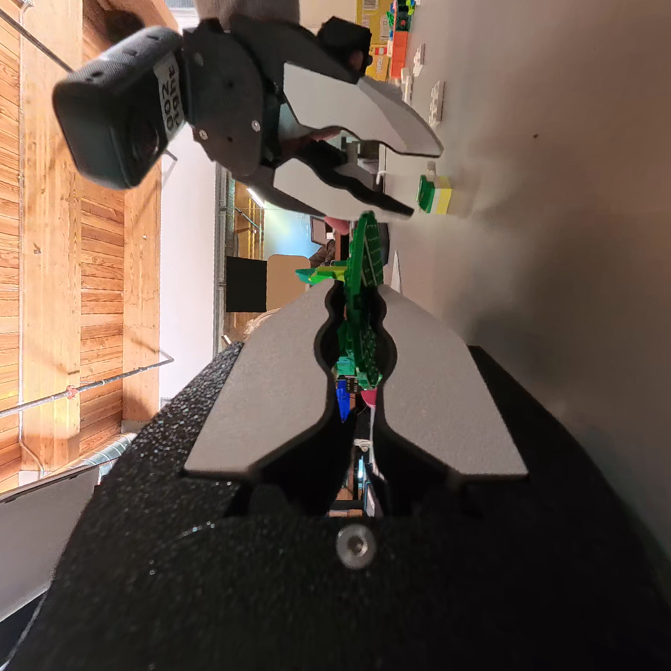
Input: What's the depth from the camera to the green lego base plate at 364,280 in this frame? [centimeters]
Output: 13.0 cm
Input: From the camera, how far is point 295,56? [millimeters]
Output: 161 mm
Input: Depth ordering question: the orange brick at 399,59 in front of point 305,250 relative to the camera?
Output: yes
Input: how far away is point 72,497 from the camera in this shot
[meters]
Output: 0.764 m
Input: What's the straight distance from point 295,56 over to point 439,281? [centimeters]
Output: 14.4 cm
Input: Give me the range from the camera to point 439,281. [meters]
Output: 0.207 m
